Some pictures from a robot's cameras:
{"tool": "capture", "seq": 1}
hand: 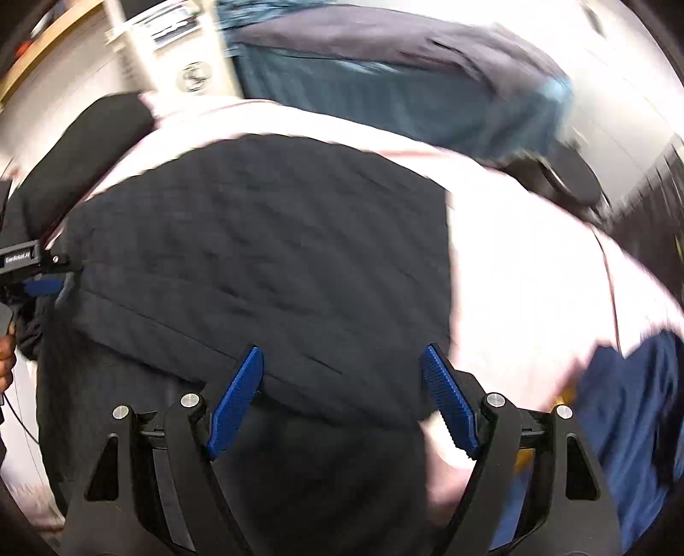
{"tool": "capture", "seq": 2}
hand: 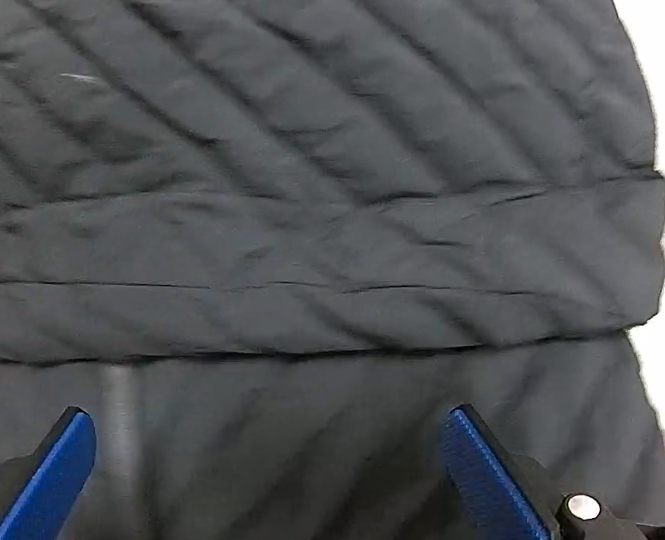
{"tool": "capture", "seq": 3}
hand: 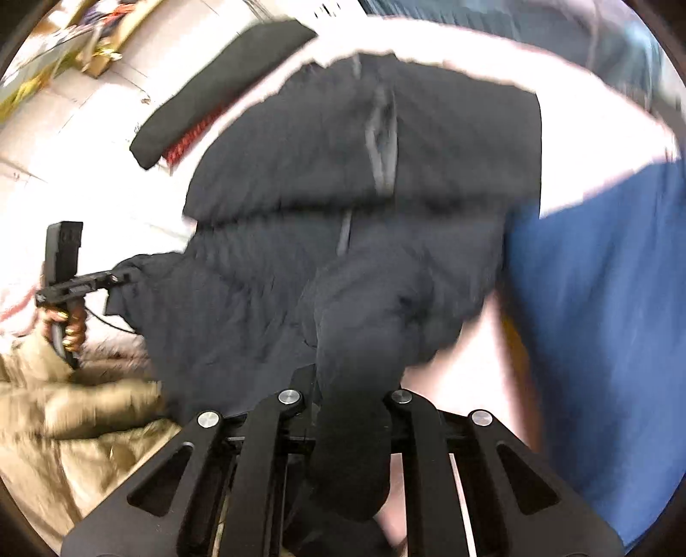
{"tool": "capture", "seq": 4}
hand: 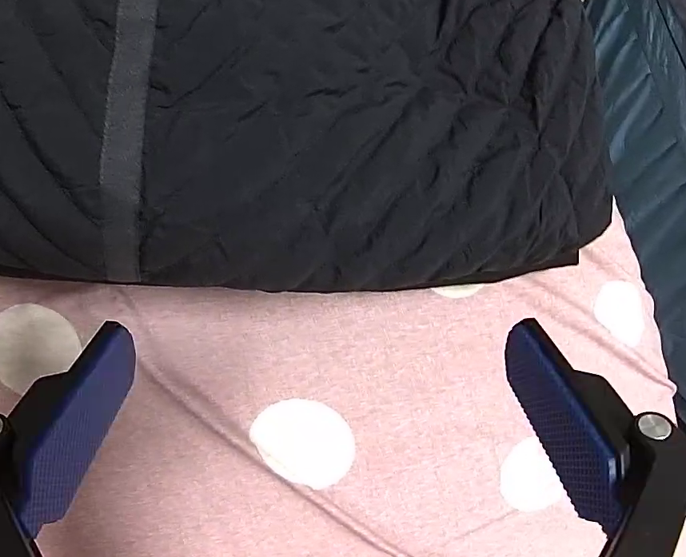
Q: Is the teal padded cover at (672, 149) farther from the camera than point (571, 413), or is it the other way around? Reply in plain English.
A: It would be the teal padded cover at (672, 149).
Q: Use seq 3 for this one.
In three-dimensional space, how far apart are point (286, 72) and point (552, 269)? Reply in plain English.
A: Approximately 62.5 centimetres.
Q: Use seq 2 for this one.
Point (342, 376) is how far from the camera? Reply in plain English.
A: The depth is 15.9 centimetres.
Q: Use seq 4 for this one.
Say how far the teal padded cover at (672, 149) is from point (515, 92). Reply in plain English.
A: Looks like 91.1 centimetres.
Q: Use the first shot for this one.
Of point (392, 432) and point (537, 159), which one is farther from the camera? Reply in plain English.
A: Point (537, 159) is farther.
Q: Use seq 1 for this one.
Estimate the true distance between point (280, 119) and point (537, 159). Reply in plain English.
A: Close to 81.5 centimetres.
